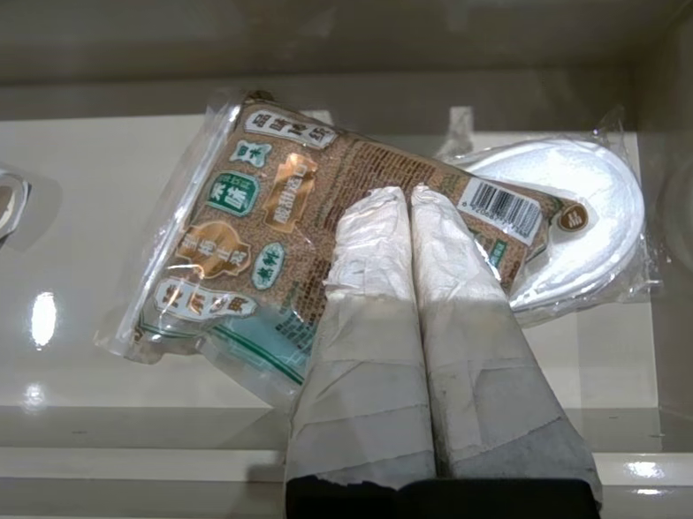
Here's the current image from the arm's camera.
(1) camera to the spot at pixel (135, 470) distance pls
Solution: About 30.2 cm.
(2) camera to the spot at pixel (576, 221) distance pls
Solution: About 38.6 cm.
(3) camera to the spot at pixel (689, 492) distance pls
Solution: About 27.4 cm.
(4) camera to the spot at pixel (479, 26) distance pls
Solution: About 38.6 cm.
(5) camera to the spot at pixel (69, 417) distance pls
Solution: About 43.2 cm.
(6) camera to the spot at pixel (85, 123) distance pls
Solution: About 48.0 cm.
